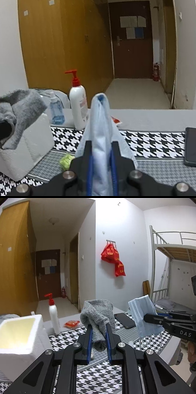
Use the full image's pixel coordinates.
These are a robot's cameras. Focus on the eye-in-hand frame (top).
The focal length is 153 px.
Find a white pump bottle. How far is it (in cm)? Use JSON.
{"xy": [79, 108], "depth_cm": 48.8}
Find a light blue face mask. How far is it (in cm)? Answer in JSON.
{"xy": [101, 126], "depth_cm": 10.7}
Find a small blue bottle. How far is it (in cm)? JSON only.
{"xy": [56, 111], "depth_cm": 55.7}
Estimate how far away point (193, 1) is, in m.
0.93
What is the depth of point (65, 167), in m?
0.33
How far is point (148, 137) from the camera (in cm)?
44.1
